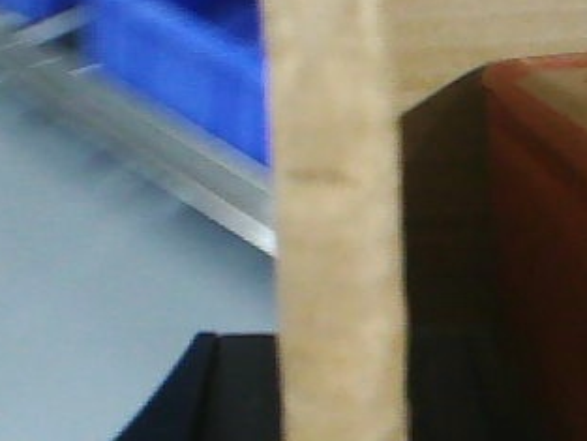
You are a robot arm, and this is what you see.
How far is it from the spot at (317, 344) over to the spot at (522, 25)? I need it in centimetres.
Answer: About 19.3 centimetres.
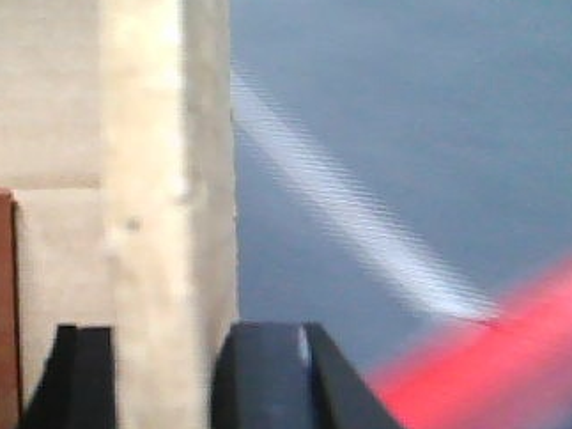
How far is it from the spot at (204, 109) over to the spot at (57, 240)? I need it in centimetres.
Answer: About 19.5 centimetres.
